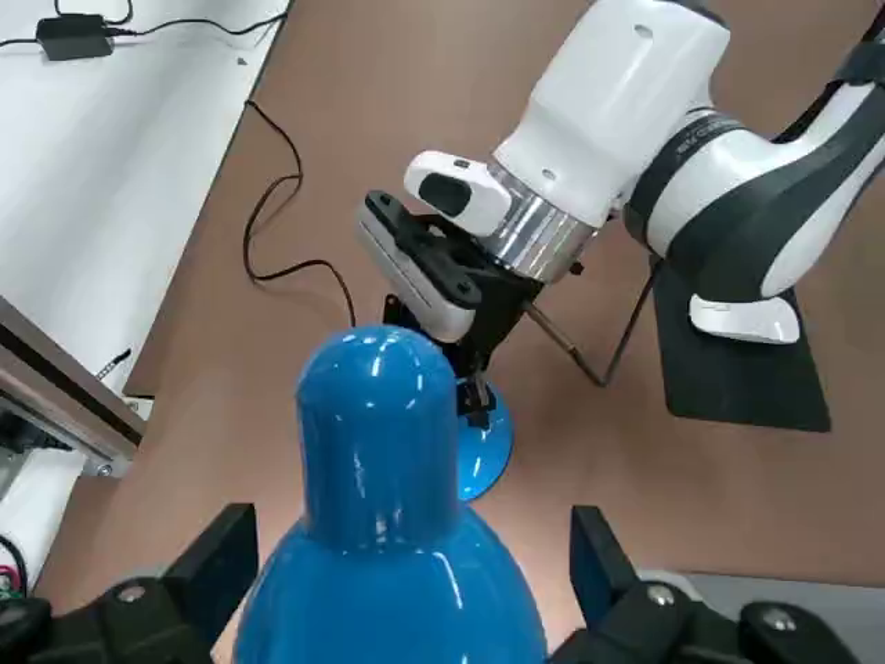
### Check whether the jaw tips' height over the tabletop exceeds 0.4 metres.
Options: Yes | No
No

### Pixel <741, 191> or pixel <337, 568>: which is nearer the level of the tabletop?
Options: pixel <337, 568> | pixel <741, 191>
pixel <741, 191>

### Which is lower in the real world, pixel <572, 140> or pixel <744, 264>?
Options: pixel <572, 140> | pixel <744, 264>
pixel <744, 264>

